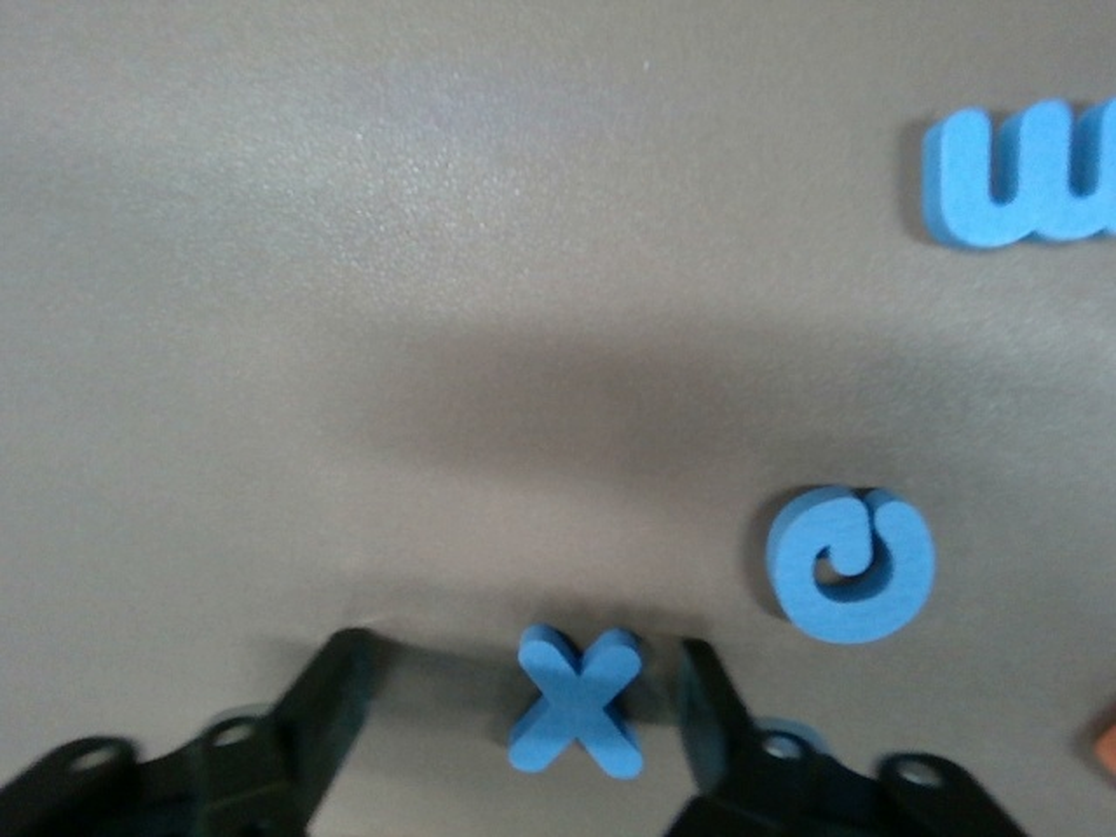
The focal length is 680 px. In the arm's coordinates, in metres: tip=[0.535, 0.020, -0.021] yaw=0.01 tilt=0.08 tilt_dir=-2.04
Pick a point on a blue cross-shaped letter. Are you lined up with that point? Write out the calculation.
Blue cross-shaped letter: at (576, 707)
Where the gripper would land: (521, 681)
Error right in the image ≈ 0.013 m
Error up in the image ≈ 0.005 m (measured parallel to the ground, though from here the point appears below the landing spot)
Image right, in the arm's axes = (cos(yaw), sin(yaw)) = (cos(0.01), sin(0.01)) = (1.000, 0.010)
Image up, in the arm's axes = (-sin(yaw), cos(yaw)) = (-0.010, 1.000)
Move = error right × image right + error up × image up = 0.013 × (1.000, 0.010) + 0.005 × (-0.010, 1.000) = (0.013, 0.005) m
New position = tip + move = (0.535, 0.020) + (0.013, 0.005) = (0.548, 0.025) m
Distance to move = √(0.013² + 0.005²) = 0.014 m
Lined up (within 0.02 m)? 0.014 < 0.02, so yes
